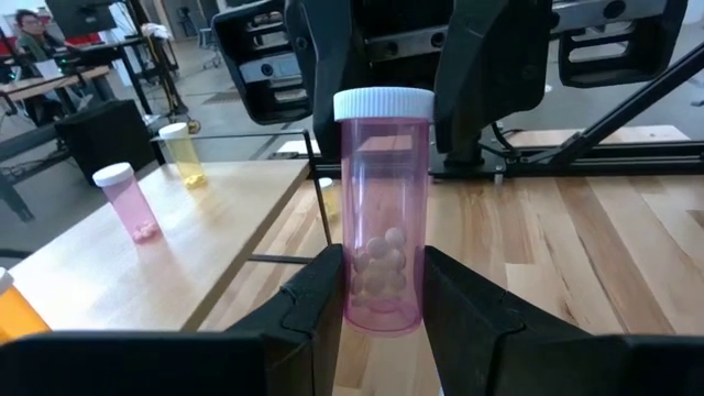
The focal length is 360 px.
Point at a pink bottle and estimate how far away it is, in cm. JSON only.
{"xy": [385, 113], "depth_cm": 8.6}
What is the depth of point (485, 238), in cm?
45.5
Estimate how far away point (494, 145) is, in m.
0.583
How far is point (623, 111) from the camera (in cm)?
47.4
